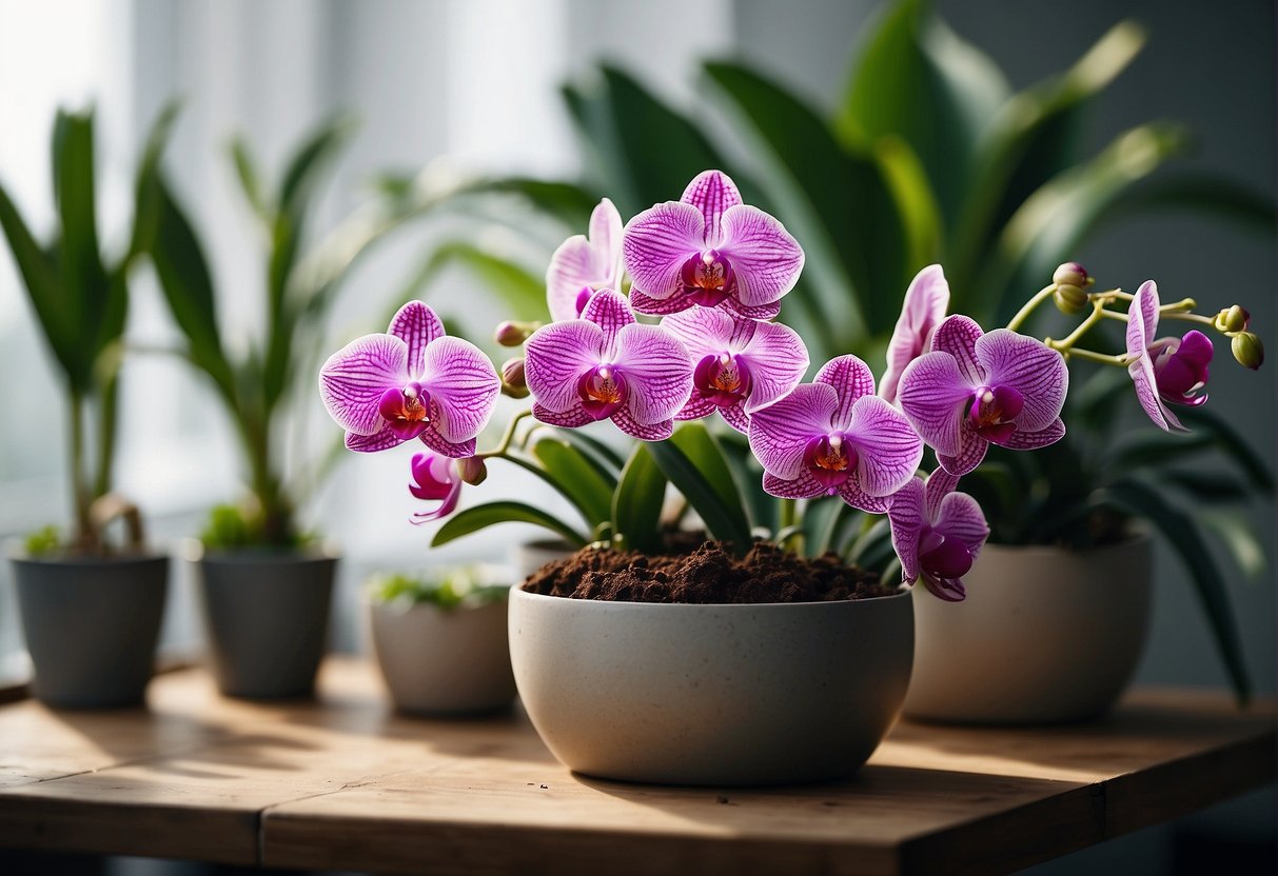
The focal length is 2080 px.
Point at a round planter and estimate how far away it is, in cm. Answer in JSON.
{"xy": [709, 688], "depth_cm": 104.0}
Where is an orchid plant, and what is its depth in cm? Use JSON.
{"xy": [748, 387], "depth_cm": 103.1}
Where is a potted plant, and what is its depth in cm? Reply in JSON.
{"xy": [256, 396], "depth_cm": 153.7}
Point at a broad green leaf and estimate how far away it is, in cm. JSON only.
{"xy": [1193, 561], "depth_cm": 126.5}
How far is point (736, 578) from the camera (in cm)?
107.0
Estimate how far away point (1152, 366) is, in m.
1.024
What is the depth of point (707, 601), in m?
1.057
